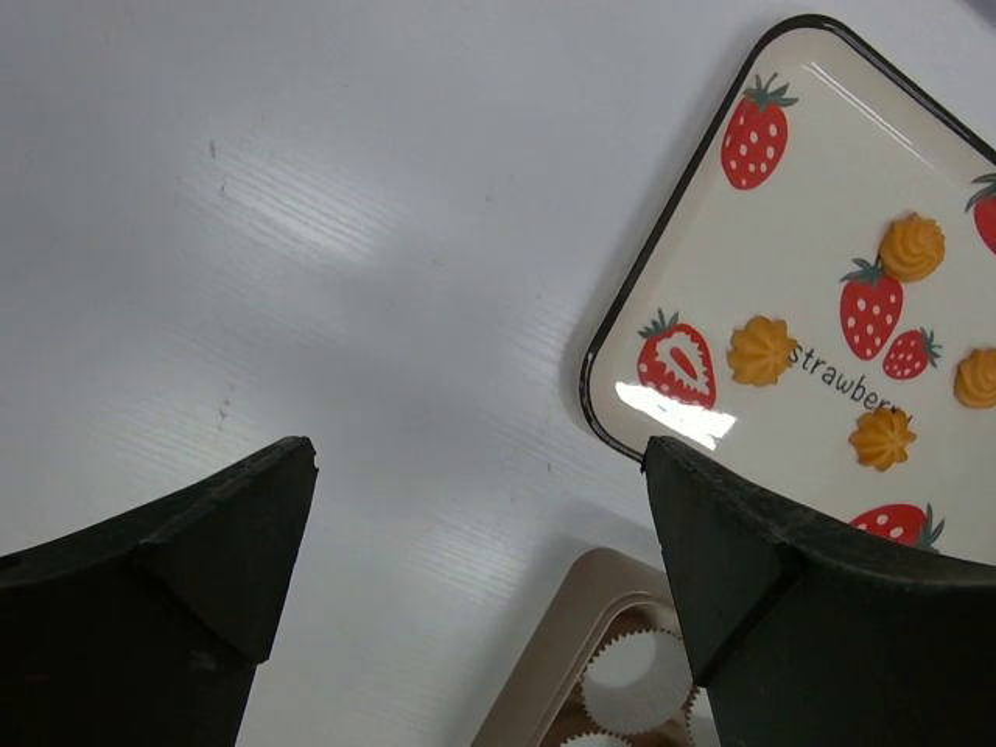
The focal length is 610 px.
Scanning the gripper right-to-left across the camera view, does it line up with the orange-yellow cookie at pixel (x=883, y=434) before or after crossing where it is now?
A) before
B) after
=> A) before
When adding a border on one side to centre the orange-yellow cookie, which side gets the border, right or left?
A) left
B) right
=> B) right
